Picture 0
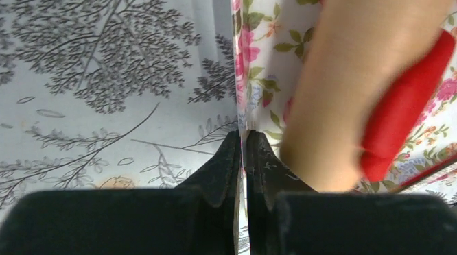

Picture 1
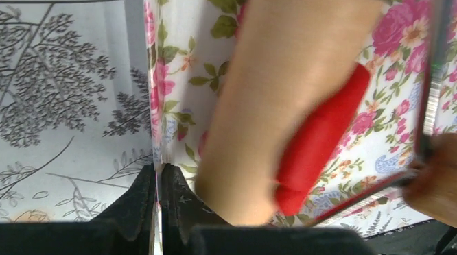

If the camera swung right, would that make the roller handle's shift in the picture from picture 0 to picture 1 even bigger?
Yes.

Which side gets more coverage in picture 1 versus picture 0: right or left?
Right.

